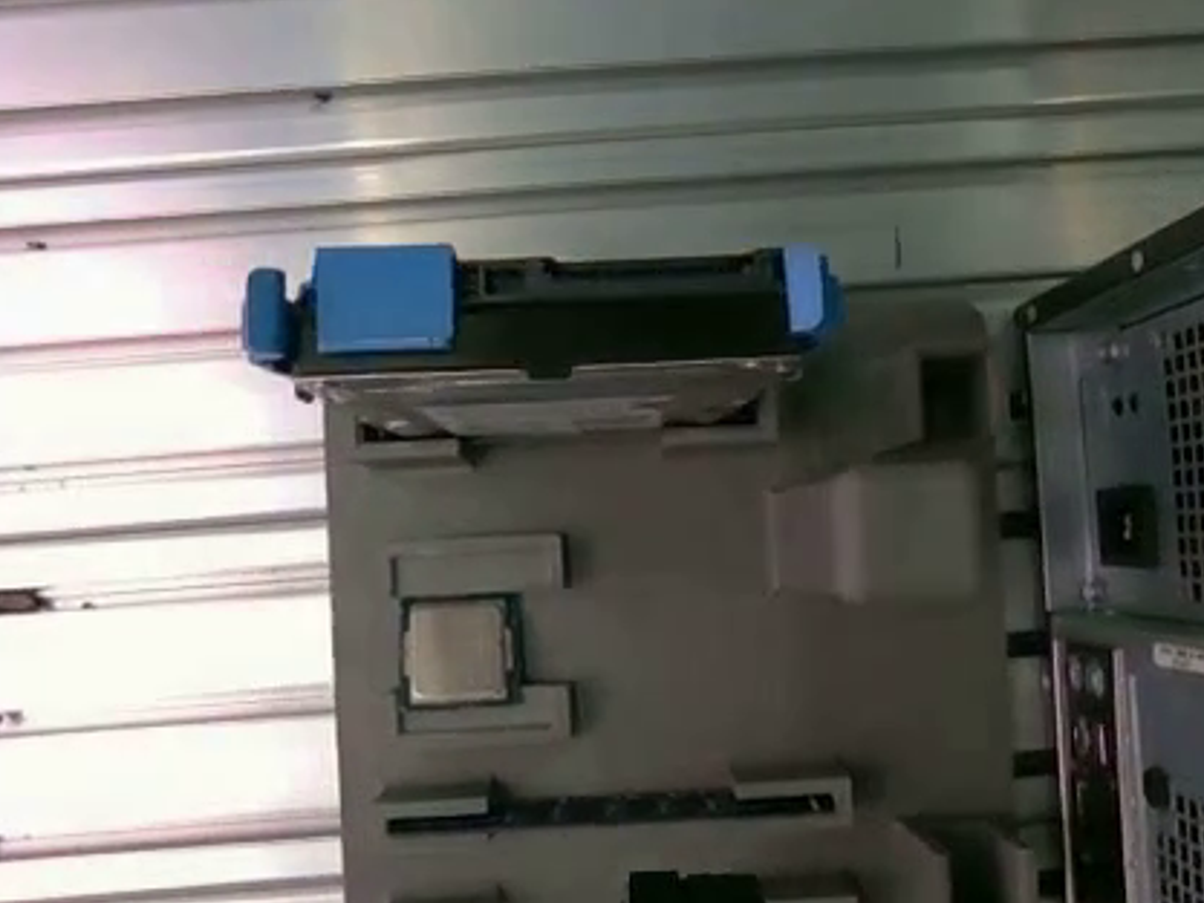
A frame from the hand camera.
Quick check: width of the blue strip at pixel <382, 298>? Tell me briefly.
Around 1.1 inches across.
How far back from the lens is the blue strip at pixel <382, 298>? Tell me briefly.
It's 8.6 inches away.
